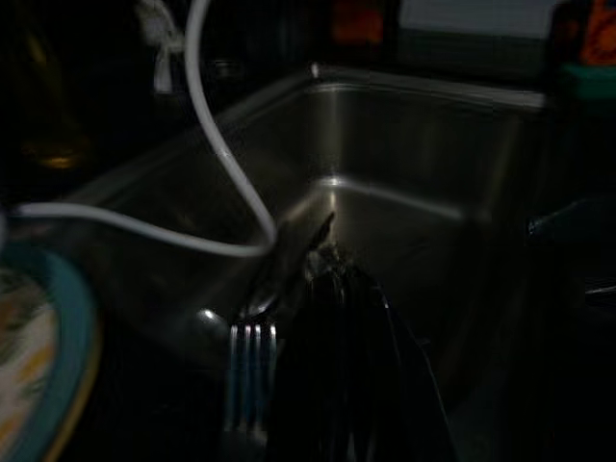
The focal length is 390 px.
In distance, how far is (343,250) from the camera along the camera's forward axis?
0.594 metres

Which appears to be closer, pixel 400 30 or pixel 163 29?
pixel 163 29

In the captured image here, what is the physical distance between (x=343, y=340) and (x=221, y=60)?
0.554 m

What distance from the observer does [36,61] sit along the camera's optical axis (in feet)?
1.041

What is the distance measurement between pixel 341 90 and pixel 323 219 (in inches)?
8.05

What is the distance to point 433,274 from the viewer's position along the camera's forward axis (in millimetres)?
553

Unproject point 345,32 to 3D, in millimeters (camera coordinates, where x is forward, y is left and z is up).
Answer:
(642, -57, 322)

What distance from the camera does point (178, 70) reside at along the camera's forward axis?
44.3 cm

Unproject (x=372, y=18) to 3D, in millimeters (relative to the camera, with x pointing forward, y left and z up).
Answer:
(633, -101, 340)

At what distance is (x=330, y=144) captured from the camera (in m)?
0.644

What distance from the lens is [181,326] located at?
1.501ft

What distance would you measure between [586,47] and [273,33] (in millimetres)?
412

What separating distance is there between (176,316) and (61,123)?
9.22 inches

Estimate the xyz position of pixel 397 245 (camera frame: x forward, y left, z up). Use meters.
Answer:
(0.600, -0.134, -0.028)

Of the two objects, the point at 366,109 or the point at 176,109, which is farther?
the point at 366,109

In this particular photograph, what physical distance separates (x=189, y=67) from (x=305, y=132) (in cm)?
30.9

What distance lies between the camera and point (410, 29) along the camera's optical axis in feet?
2.460

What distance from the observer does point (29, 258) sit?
228 millimetres

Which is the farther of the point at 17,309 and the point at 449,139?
the point at 449,139

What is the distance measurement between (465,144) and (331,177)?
22.2 centimetres

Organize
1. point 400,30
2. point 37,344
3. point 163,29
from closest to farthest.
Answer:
1. point 37,344
2. point 163,29
3. point 400,30

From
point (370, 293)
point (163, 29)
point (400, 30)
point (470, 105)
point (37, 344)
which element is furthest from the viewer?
point (400, 30)

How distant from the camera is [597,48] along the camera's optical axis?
47.0cm
